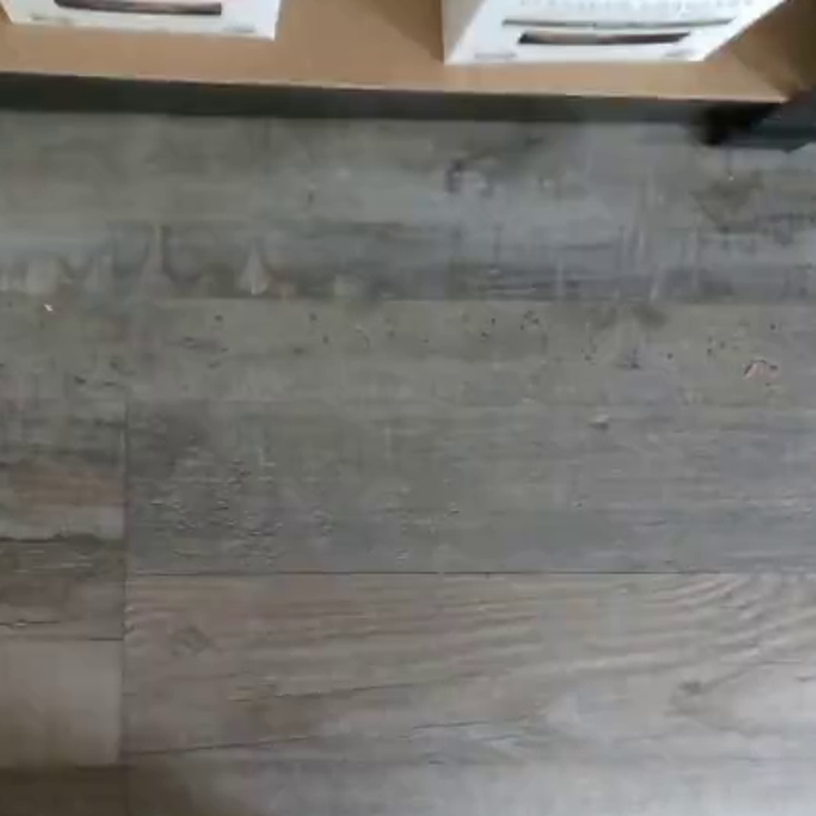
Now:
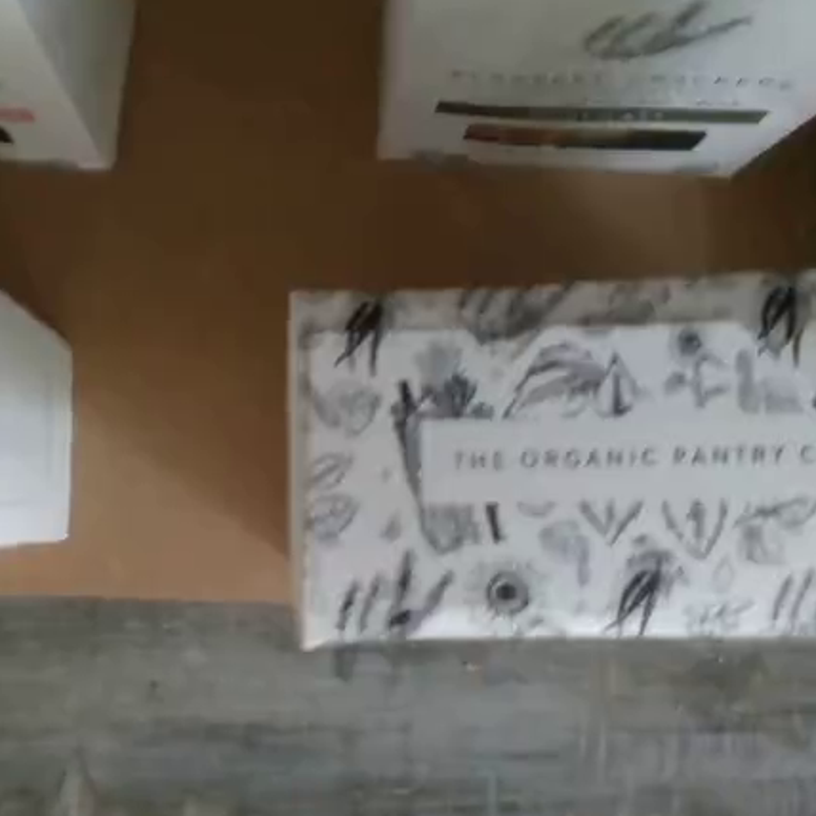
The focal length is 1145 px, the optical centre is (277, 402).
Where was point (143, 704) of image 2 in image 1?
[304, 209]
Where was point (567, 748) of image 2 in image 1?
[615, 242]
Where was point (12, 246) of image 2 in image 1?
out of view
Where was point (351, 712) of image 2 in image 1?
[458, 216]
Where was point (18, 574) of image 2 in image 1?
[239, 65]
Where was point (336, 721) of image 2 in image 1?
[447, 223]
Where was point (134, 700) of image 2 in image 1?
[297, 206]
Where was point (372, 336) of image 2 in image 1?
out of view
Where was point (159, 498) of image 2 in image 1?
[341, 10]
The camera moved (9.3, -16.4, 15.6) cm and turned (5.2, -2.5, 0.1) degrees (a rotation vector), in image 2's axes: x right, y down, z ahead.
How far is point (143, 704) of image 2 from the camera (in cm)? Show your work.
Same point in image 1: (304, 209)
Lens distortion: small
Without the rotation = (304, 209) rotated by (-5.2, 2.5, -0.1) degrees = (353, 314)
Parallax in y = 314 − 704 = -390 px
Pixels from centre = 314 − 402 = -88 px
Depth = (focal length × move down − pixels from centre × move ahead) ÷ parallax = (1145 × (-16.4) − (-88) × 15.6) ÷ (-390) = (-18778 − (-1372.8)) ÷ (-390) = -17405.2 ÷ (-390) = 44.6 cm
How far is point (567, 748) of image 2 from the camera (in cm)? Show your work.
Same point in image 1: (615, 242)
Lens distortion: small
Without the rotation = (615, 242) rotated by (-5.2, 2.5, -0.1) degrees = (667, 345)
Parallax in y = 345 − 748 = -403 px
Pixels from centre = 345 − 402 = -57 px
Depth = (focal length × move down − pixels from centre × move ahead) ÷ parallax = (1145 × (-16.4) − (-57) × 15.6) ÷ (-403) = (-18778 − (-889.2)) ÷ (-403) = -17888.8 ÷ (-403) = 44.4 cm
